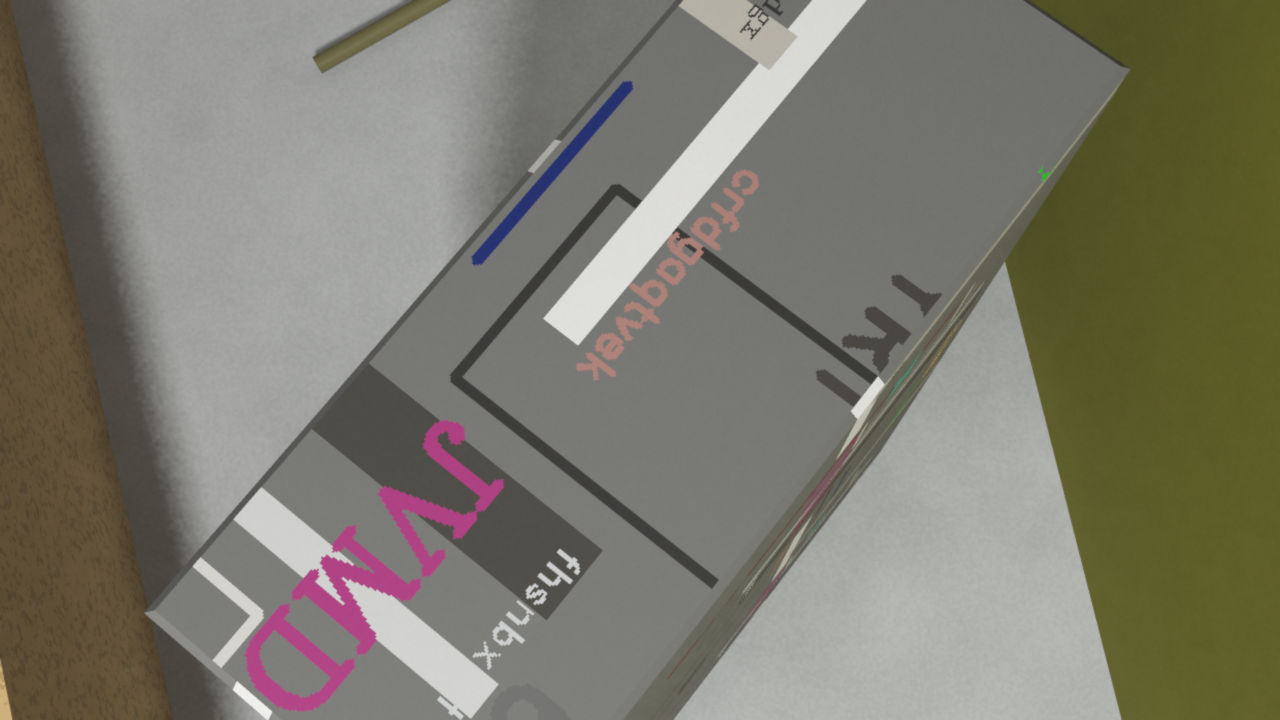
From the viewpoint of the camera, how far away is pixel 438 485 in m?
0.127

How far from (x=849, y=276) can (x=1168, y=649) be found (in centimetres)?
15.2

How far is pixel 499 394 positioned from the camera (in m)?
0.129

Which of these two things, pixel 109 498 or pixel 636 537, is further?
pixel 109 498

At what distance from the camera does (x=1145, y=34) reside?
218 millimetres

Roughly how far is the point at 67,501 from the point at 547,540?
0.558 ft

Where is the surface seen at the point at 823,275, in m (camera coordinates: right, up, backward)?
(0.016, 0.007, -0.132)

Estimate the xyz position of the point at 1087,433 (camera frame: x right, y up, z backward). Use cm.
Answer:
(8.0, -1.3, -27.7)

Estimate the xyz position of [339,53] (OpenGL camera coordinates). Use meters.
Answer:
(-0.063, 0.064, -0.322)

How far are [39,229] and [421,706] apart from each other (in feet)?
0.692

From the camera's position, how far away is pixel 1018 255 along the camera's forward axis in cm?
30.1

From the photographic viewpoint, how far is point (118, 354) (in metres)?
0.309

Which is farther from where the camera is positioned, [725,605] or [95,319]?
[95,319]

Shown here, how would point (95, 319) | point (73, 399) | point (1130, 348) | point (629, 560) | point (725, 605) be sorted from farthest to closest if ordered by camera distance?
point (95, 319), point (73, 399), point (1130, 348), point (725, 605), point (629, 560)

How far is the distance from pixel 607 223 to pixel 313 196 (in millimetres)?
196

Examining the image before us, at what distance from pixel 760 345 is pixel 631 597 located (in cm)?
2.4

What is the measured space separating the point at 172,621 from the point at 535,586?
0.030 metres

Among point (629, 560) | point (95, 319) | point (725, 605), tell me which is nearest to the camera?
point (629, 560)

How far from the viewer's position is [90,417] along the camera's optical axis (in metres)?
0.297

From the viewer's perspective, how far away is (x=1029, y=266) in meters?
0.295

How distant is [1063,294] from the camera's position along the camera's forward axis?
277 millimetres

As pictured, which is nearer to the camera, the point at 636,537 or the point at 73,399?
the point at 636,537

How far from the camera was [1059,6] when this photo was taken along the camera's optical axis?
0.252 m
